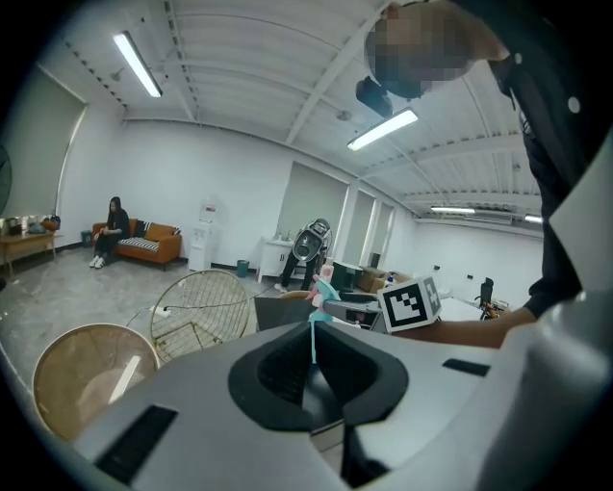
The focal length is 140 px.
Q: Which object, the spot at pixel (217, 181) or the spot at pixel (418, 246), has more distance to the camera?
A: The spot at pixel (418, 246).
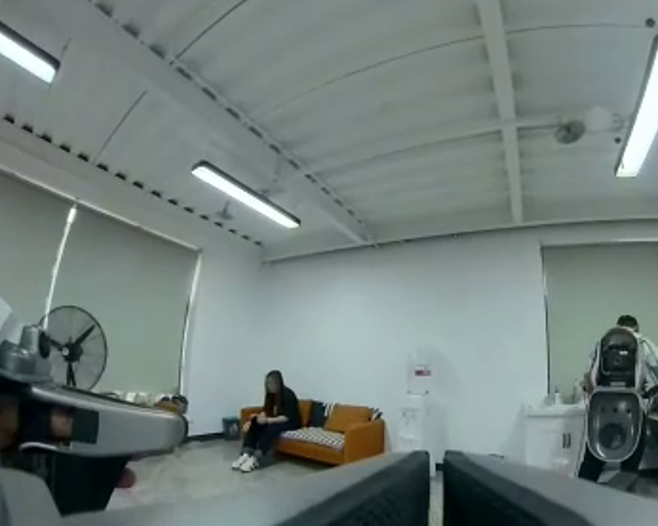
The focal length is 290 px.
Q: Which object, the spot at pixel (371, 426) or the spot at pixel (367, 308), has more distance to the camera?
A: The spot at pixel (367, 308).
